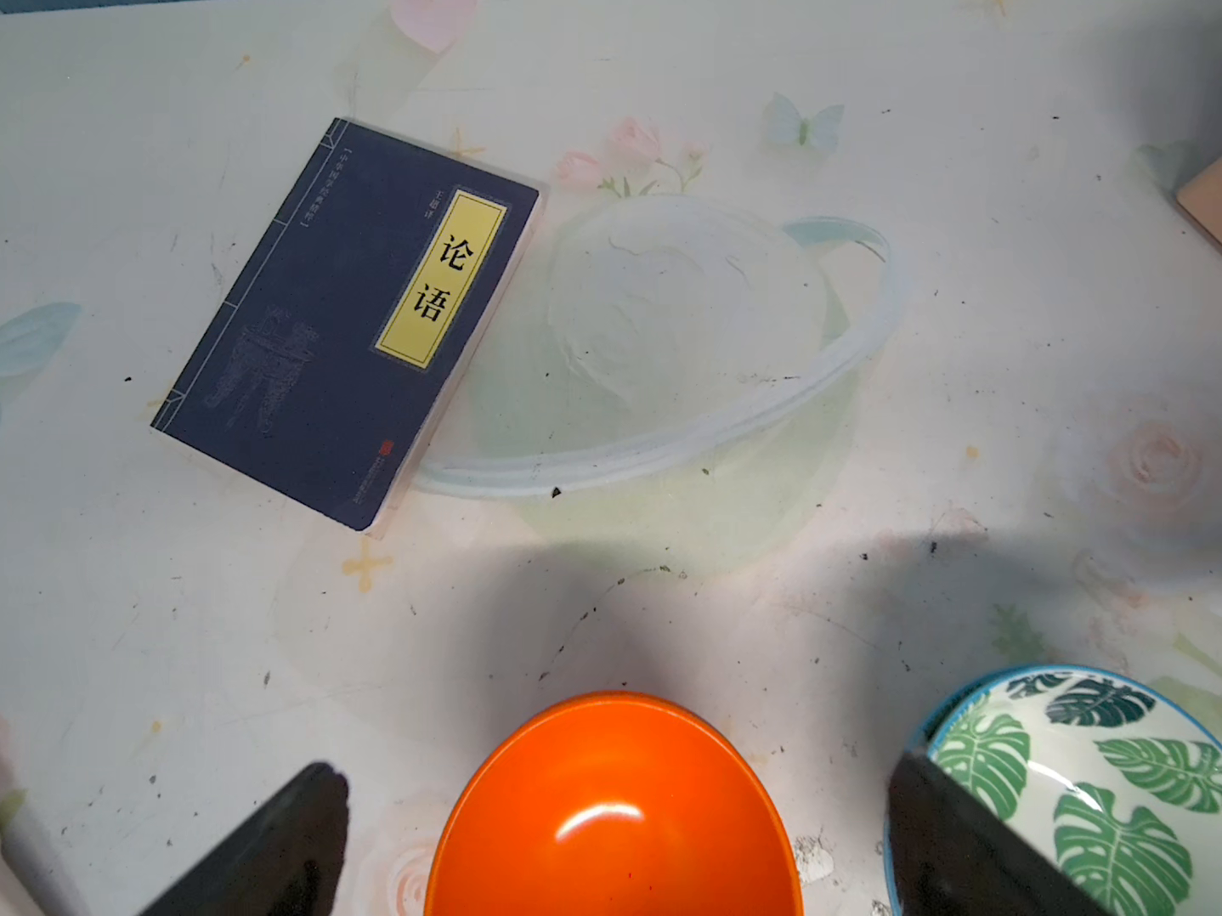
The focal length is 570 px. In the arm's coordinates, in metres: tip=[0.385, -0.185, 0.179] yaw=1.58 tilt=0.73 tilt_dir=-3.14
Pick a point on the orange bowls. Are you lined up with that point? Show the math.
Orange bowls: at (610, 814)
Spot straight below the gripper: (615, 658)
Error right in the picture ≈ -0.002 m
Error up in the picture ≈ -0.053 m
Picture right, in the arm's axes = (cos(yaw), sin(yaw)) = (cos(1.58), sin(1.58)) = (-0.009, 1.000)
Picture up, in the arm's axes = (-sin(yaw), cos(yaw)) = (-1.000, -0.009)
Move = error right × picture right + error up × picture up = -0.002 × (-0.009, 1.000) + (-0.053) × (-1.000, -0.009) = (0.053, -0.002) m
Target = tip + move = (0.385, -0.185) + (0.053, -0.002) = (0.438, -0.187) m
Distance to move = √(0.053² + (-0.002)²) = 0.053 m
Lined up (within 0.02 m)? 0.053 ≥ 0.02, so no
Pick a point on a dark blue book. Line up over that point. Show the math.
Dark blue book: at (347, 319)
Spot straight below the gripper: (615, 658)
Error right in the picture ≈ -0.135 m
Error up in the picture ≈ 0.151 m
Picture right, in the arm's axes = (cos(yaw), sin(yaw)) = (cos(1.58), sin(1.58)) = (-0.009, 1.000)
Picture up, in the arm's axes = (-sin(yaw), cos(yaw)) = (-1.000, -0.009)
Move = error right × picture right + error up × picture up = -0.135 × (-0.009, 1.000) + 0.151 × (-1.000, -0.009) = (-0.150, -0.136) m
Target = tip + move = (0.385, -0.185) + (-0.150, -0.136) = (0.235, -0.321) m
Distance to move = √((-0.150)² + (-0.136)²) = 0.202 m
Lined up before moving (within 0.02 m)? 0.202 ≥ 0.02, so no
